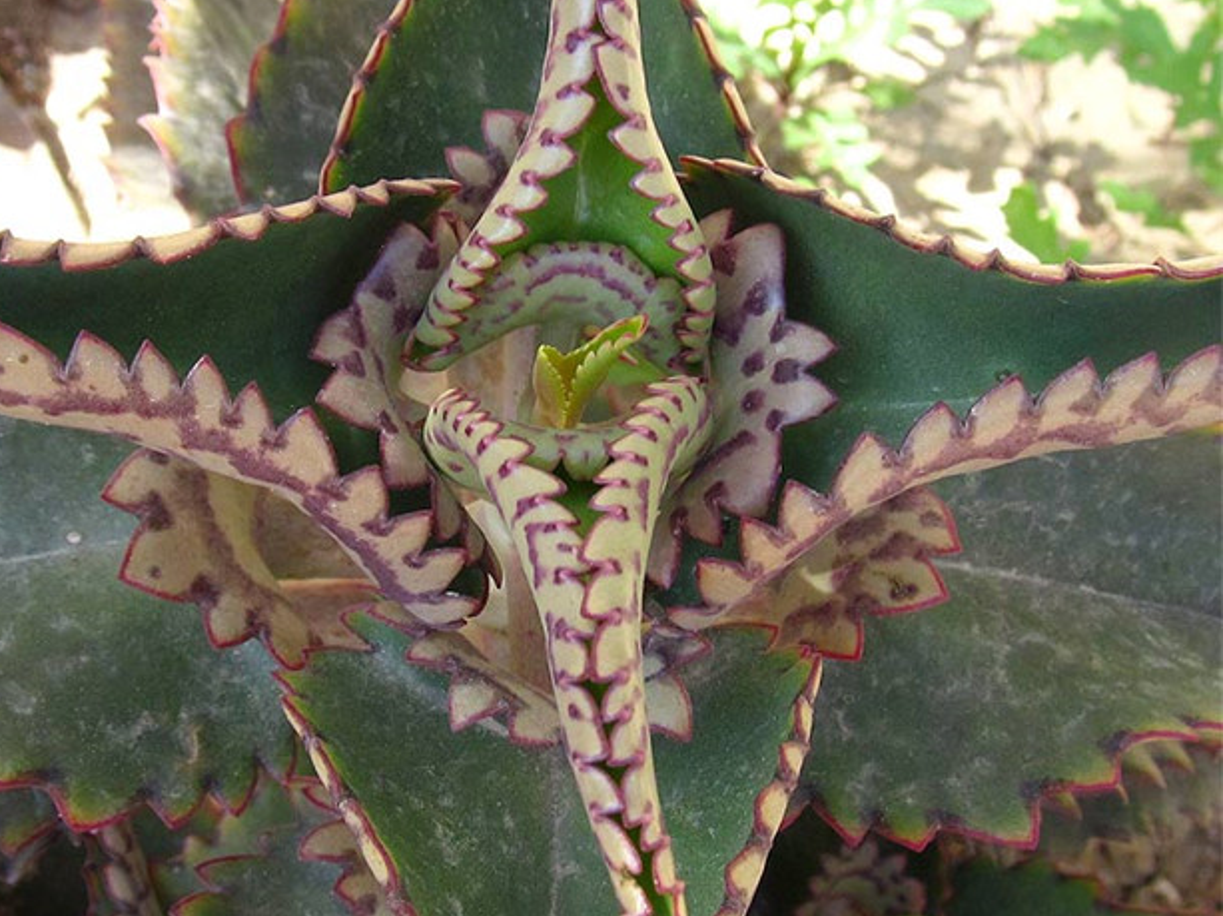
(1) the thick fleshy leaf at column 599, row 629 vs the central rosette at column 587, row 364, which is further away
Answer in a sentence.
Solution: Ranking the thick fleshy leaf at column 599, row 629 and the central rosette at column 587, row 364 by depth, the farther comes out as the central rosette.
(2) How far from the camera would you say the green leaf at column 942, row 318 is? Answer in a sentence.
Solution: The estimated depth of the green leaf at column 942, row 318 from the camera is 27.1cm.
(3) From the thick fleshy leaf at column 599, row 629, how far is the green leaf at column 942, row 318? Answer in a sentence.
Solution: Measured point to point, the thick fleshy leaf at column 599, row 629 and the green leaf at column 942, row 318 are 6.9cm apart.
